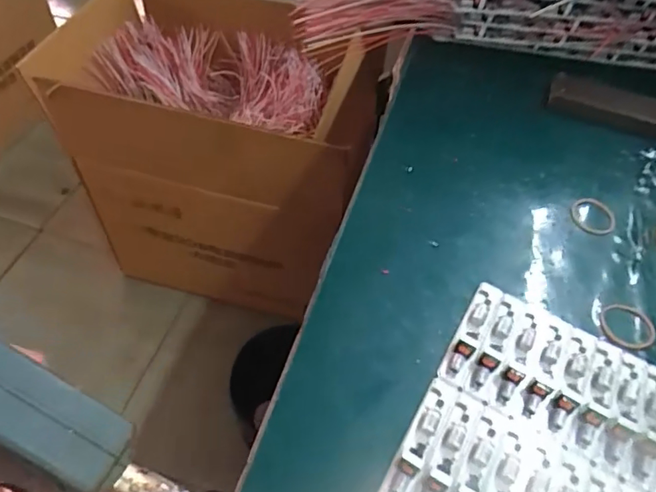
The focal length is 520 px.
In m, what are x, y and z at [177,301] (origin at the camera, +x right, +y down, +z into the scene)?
(-0.331, 0.122, 1.148)

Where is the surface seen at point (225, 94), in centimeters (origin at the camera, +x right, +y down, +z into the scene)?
(-20.5, -30.3, 104.4)

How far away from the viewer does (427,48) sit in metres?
0.486

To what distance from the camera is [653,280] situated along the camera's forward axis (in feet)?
1.132

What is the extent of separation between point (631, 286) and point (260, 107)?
766mm

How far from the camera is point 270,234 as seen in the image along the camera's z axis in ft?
2.910

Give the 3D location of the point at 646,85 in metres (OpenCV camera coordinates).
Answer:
(0.281, -0.142, 0.465)

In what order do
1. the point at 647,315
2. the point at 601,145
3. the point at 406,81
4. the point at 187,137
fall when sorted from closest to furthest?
the point at 647,315, the point at 601,145, the point at 406,81, the point at 187,137

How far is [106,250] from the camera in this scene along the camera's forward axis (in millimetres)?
1148

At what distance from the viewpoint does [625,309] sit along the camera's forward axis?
0.326 metres

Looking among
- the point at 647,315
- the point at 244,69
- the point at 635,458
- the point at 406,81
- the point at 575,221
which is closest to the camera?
the point at 635,458

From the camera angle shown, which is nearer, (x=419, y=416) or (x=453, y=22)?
(x=419, y=416)

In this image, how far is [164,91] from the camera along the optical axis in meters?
0.998

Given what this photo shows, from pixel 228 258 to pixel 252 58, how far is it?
37.7cm

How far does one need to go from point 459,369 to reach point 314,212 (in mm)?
543

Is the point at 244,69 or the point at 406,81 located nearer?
the point at 406,81

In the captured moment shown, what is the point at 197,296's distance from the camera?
113.3 cm

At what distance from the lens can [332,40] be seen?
0.861 metres

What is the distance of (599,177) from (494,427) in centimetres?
22.5

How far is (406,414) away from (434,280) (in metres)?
0.090

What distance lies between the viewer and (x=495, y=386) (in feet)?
0.955

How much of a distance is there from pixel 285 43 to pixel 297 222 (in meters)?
0.320

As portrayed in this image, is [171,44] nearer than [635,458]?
No
